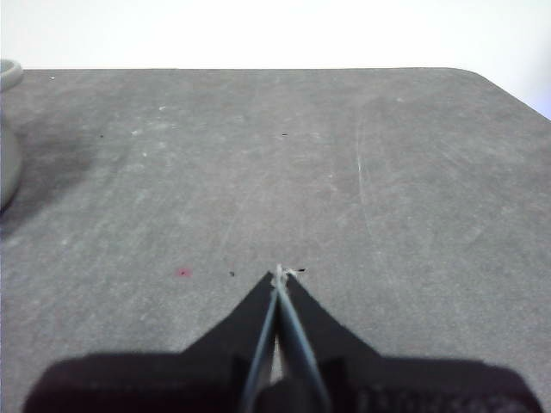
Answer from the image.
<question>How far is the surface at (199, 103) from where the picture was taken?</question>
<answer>Measured from the camera, the surface at (199, 103) is 566 mm away.</answer>
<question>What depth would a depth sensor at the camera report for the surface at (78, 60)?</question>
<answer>Along the camera's viewing axis, the surface at (78, 60) is 686 mm out.</answer>
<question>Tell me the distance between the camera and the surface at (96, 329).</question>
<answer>The surface at (96, 329) has a depth from the camera of 247 mm.</answer>
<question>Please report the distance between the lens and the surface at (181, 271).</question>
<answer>Along the camera's viewing axis, the surface at (181, 271) is 289 mm out.</answer>
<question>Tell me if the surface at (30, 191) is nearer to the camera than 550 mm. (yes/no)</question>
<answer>yes</answer>
